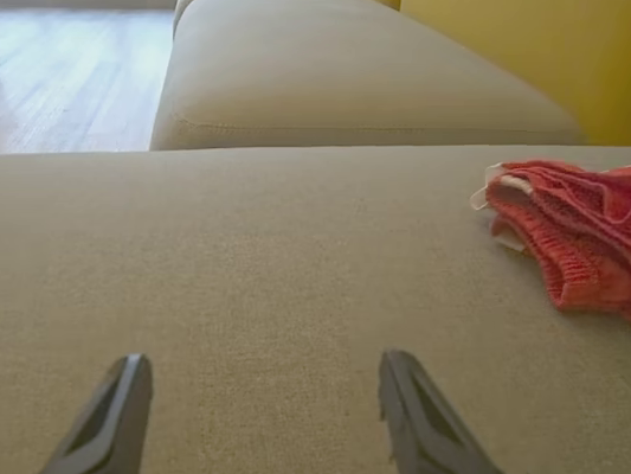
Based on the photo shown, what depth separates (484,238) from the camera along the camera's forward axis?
0.371 m

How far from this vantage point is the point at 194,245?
0.343 m

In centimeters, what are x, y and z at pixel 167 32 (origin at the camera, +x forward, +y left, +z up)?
(310.8, 77.3, 105.5)

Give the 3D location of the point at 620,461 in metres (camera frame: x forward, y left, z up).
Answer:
(0.235, -0.125, -0.092)

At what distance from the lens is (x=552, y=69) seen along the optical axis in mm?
965

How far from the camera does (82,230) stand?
1.165 ft

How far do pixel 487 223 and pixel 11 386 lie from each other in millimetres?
296

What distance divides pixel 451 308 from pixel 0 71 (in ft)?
8.022

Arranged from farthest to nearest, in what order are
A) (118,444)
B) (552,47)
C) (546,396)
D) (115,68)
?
(115,68), (552,47), (546,396), (118,444)

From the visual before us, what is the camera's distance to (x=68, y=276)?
30.7 cm

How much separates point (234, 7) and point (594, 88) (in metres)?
0.839

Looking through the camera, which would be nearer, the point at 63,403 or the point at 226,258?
the point at 63,403

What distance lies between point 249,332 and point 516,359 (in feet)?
0.418

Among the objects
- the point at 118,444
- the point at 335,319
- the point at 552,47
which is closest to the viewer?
the point at 118,444

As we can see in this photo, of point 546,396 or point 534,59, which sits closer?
point 546,396

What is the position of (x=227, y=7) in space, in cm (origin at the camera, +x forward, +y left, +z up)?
(139.2, 20.4, 52.1)

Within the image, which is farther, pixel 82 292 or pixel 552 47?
pixel 552 47

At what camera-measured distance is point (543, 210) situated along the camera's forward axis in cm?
33.0

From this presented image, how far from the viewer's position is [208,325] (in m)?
0.278

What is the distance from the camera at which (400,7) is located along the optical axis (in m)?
1.814

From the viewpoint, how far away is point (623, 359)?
0.930 ft

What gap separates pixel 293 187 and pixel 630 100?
0.581m

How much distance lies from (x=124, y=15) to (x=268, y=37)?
108.73 inches
